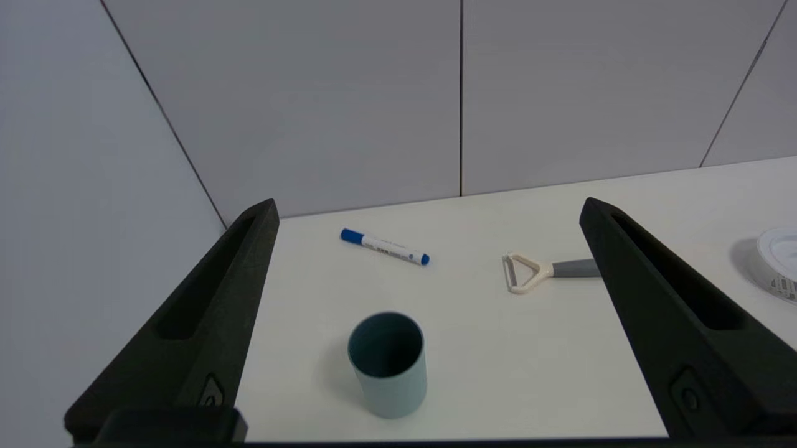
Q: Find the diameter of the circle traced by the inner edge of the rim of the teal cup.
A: 6.7 centimeters
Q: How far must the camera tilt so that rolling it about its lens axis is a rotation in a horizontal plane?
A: 47°
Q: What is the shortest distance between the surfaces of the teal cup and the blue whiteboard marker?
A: 15.0 centimeters
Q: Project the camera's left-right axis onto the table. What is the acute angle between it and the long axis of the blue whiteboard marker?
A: 28°
